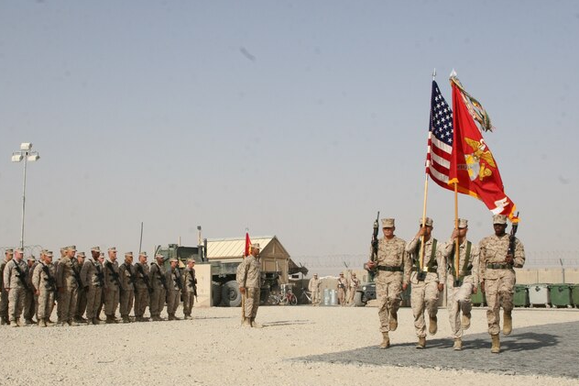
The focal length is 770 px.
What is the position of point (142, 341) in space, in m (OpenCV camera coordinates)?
(-2.51, 2.54, 13.15)

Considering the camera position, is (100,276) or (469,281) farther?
(100,276)

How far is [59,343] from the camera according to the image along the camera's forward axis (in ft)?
41.9

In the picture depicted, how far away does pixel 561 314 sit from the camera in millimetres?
24573

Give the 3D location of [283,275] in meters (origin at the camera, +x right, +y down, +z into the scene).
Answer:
(-0.27, 3.79, 35.41)

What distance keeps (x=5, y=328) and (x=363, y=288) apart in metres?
18.3

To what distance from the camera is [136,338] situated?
1372cm

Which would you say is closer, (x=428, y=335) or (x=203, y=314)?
(x=428, y=335)

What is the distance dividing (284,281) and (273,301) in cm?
128

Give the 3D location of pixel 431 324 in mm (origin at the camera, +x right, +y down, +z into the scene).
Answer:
(2201, 2038, 12019)

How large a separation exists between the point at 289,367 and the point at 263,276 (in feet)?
79.3

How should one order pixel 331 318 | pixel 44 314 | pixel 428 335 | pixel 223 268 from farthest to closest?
1. pixel 223 268
2. pixel 331 318
3. pixel 44 314
4. pixel 428 335

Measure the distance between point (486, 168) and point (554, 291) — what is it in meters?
19.4

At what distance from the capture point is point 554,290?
98.5 feet

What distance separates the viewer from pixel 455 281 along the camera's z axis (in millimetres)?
11475

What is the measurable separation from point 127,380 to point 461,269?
5.52m

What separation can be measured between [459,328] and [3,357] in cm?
643

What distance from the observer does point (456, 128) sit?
12690mm

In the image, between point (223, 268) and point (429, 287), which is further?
point (223, 268)

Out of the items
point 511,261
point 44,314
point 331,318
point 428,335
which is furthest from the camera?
point 331,318

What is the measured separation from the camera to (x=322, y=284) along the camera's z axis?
36.8 meters

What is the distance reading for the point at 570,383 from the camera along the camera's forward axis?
7772 millimetres

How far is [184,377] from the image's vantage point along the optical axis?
332 inches
